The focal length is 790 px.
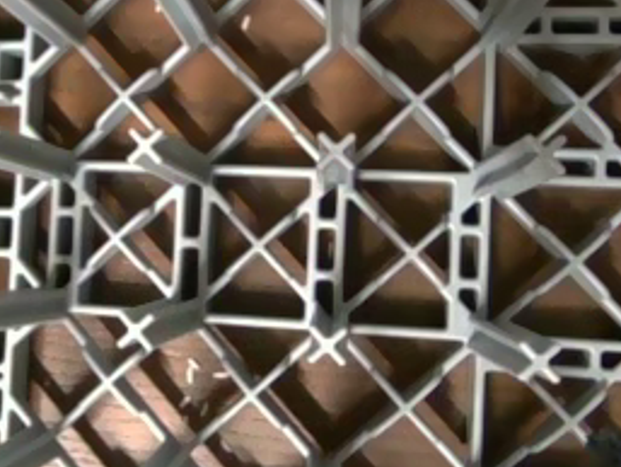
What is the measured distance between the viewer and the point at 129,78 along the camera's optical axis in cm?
30.5

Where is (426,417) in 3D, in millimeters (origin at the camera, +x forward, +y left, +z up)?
(294, -40, -66)

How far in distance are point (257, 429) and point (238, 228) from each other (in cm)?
7.7

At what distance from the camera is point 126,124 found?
29.9 centimetres

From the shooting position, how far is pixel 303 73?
29.1 cm

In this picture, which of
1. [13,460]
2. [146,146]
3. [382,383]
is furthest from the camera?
[382,383]

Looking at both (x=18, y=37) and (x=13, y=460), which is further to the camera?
(x=18, y=37)

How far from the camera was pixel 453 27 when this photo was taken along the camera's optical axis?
0.30 meters

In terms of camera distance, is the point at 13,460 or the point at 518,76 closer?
the point at 13,460

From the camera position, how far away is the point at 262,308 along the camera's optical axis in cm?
29.6

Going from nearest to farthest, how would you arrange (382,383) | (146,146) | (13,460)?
(146,146)
(13,460)
(382,383)

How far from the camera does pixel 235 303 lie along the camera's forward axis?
0.973 ft

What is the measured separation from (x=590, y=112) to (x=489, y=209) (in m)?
0.05

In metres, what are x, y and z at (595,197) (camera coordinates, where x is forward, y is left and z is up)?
(0.292, -0.097, 0.013)

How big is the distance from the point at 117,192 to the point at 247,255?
0.193 ft

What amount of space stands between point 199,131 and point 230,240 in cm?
4.4

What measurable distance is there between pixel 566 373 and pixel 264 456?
0.11 meters

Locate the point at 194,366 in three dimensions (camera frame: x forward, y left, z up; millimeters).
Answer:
(301, 45, -51)

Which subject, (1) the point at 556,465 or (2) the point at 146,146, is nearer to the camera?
(2) the point at 146,146

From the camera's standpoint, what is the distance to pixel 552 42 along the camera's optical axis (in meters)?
0.29

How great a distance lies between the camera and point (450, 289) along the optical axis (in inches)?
11.35

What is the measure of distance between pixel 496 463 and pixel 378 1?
170 millimetres

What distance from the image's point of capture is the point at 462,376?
0.962 ft
